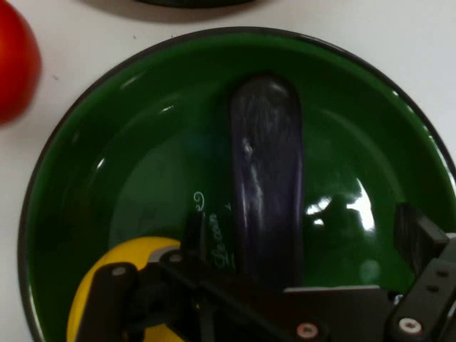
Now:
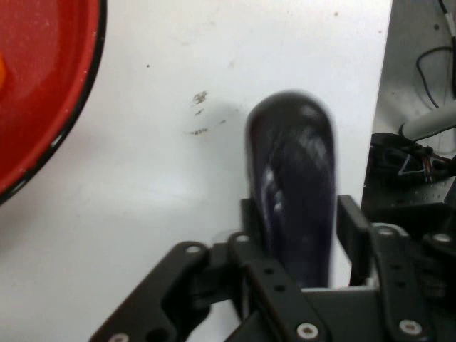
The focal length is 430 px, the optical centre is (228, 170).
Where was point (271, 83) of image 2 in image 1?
out of view
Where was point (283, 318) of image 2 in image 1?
on the gripper
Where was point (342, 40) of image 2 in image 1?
out of view
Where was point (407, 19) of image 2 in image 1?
out of view
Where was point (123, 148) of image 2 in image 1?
out of view
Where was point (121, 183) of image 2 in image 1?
out of view
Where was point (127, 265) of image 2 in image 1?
out of view
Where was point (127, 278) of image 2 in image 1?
out of view
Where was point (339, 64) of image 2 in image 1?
out of view
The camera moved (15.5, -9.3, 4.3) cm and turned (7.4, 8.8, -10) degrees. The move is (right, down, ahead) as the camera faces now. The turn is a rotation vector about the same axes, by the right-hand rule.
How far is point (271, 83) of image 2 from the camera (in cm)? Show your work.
Same point in image 1: out of view, so can't triangulate
Depth by eye ≈ 24.1 cm
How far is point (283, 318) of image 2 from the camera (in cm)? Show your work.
Same point in image 1: it moves with the camera, so can't triangulate
Depth by eye ≈ 9.7 cm
